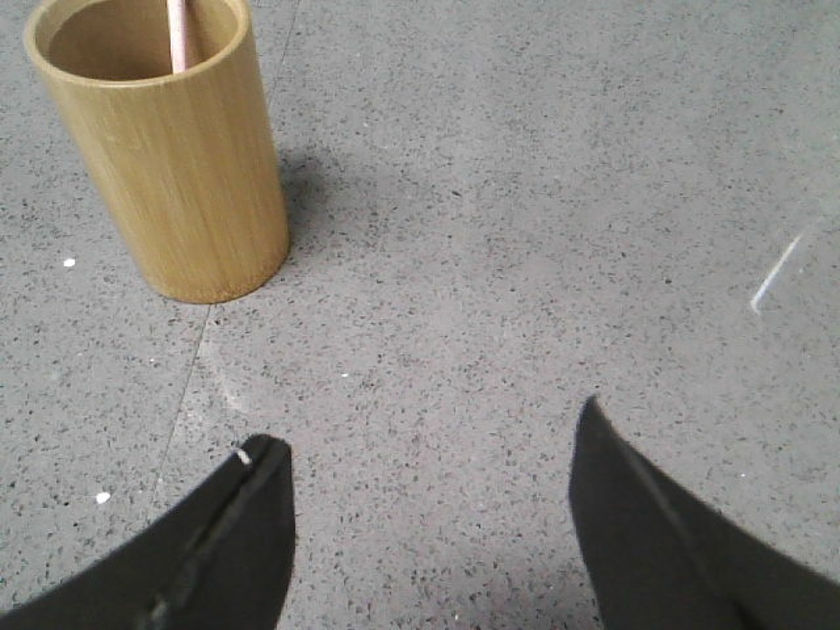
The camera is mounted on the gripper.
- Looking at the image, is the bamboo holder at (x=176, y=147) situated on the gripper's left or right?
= left
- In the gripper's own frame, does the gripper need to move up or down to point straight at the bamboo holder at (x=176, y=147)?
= up
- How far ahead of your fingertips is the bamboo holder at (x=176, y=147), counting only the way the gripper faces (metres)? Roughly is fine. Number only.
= 0.15
